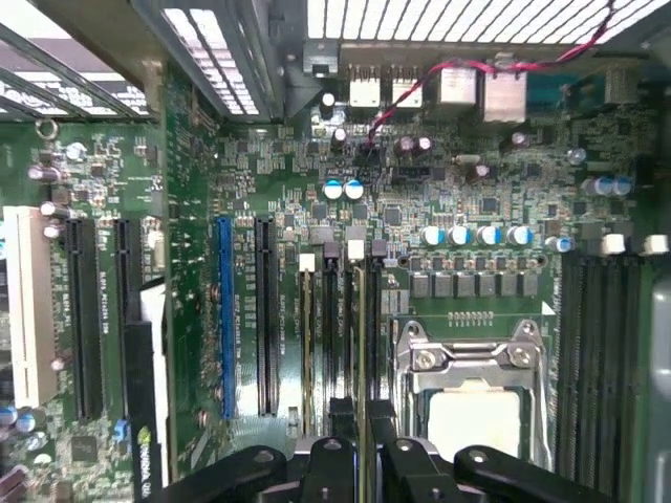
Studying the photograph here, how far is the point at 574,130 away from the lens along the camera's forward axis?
0.195m

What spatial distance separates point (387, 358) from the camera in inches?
7.71

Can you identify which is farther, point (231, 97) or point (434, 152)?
point (434, 152)

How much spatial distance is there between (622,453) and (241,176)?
0.749 feet

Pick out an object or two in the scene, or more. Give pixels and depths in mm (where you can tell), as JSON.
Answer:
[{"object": "twisted red-and-white wire", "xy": [402, 99]}, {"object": "processor socket", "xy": [472, 408], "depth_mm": 193}, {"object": "white latch", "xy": [356, 249], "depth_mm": 174}]

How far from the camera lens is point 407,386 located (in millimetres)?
195

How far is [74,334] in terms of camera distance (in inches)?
7.23

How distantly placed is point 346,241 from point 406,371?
0.221 feet

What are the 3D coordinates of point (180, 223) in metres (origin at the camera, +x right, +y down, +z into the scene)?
(-0.047, -0.011, 0.128)

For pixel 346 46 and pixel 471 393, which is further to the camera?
pixel 471 393

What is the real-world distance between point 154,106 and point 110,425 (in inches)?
5.97

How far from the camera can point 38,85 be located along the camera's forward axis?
0.468 ft

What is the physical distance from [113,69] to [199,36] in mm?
36

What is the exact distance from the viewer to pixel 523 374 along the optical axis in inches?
7.63

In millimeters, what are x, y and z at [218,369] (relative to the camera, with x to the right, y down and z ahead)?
(-48, 47, 174)

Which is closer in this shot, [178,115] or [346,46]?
[178,115]

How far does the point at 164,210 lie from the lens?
119 millimetres

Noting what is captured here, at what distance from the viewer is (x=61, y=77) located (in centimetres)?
13.4
